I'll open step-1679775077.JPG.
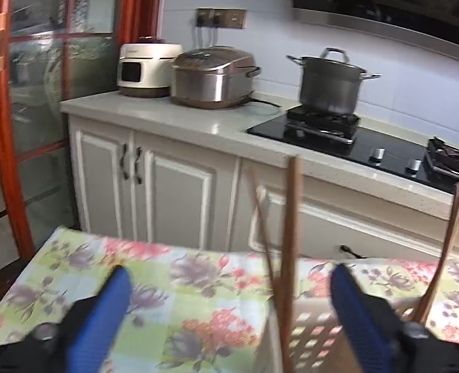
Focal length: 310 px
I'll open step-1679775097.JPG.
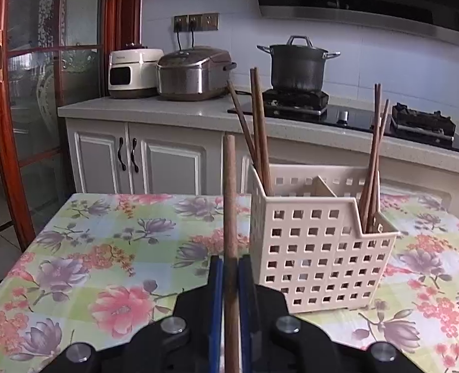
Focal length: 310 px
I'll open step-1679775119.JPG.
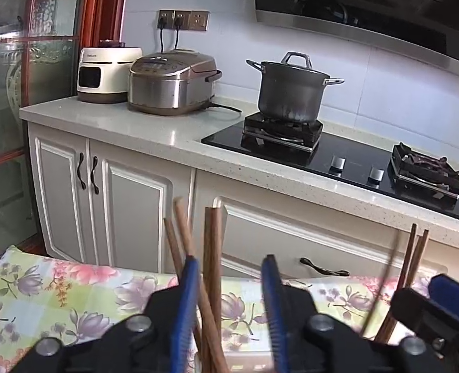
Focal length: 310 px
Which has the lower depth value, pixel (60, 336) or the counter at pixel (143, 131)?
pixel (60, 336)
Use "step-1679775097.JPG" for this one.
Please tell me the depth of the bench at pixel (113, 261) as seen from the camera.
39.6 cm
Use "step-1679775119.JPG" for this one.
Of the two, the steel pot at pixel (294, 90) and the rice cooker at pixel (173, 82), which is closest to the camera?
the steel pot
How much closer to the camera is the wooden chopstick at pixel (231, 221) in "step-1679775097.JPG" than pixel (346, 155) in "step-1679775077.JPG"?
57.7 cm
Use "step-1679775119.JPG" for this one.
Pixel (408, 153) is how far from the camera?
80.0 cm
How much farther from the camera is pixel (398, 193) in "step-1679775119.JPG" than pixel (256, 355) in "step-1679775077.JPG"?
42.4 cm
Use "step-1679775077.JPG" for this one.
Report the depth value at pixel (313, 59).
81.6 cm
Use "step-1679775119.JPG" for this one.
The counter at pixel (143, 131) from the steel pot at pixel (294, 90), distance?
43.8 cm
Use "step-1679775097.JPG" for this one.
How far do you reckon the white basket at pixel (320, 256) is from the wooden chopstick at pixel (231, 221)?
16.7 cm
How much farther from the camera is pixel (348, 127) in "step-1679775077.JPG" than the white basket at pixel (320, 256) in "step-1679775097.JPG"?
55.1 cm
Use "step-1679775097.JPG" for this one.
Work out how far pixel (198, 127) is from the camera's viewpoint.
93.2 cm
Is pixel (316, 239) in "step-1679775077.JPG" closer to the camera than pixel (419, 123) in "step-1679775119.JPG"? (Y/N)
Y
